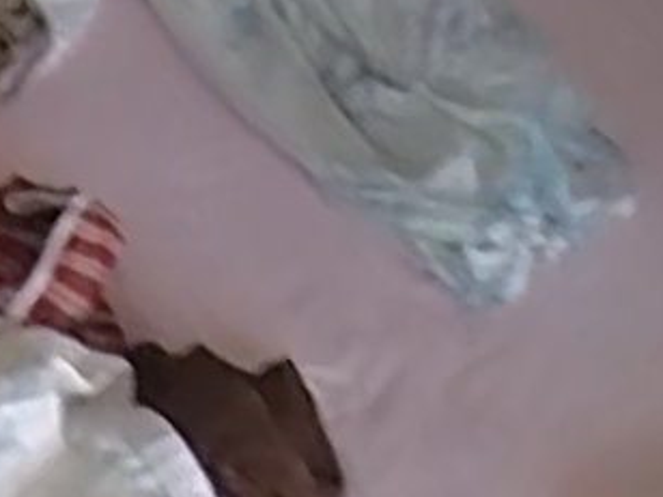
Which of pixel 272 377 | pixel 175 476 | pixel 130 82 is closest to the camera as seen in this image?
pixel 175 476

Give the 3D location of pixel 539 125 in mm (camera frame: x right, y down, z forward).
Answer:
(178, -106, 1320)

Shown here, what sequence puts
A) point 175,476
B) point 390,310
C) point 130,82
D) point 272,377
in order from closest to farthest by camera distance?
point 175,476, point 272,377, point 390,310, point 130,82

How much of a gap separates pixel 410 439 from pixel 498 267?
18.0cm

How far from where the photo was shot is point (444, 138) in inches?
50.80

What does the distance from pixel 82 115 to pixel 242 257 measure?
25.6cm

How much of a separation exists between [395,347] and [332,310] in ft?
0.25

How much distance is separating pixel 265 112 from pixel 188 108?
90 mm

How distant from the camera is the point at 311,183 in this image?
1.28 m

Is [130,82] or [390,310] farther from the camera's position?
[130,82]

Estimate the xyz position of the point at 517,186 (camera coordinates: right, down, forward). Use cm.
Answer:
(15.0, -5.1, 125.0)

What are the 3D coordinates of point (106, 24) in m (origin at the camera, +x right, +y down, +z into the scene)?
(-0.220, -0.220, 1.463)

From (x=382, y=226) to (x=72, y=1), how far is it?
0.41 m

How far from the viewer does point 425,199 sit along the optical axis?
1211 millimetres

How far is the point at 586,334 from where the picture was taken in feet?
4.08

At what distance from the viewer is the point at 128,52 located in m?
1.44

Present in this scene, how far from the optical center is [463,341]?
115.0 centimetres

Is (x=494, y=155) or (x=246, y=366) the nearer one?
(x=246, y=366)

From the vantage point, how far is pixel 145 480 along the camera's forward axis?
900mm

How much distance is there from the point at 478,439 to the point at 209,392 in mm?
205

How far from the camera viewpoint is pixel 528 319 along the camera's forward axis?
1246 millimetres

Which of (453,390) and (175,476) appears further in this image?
(453,390)

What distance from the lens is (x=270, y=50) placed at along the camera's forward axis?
140.5cm
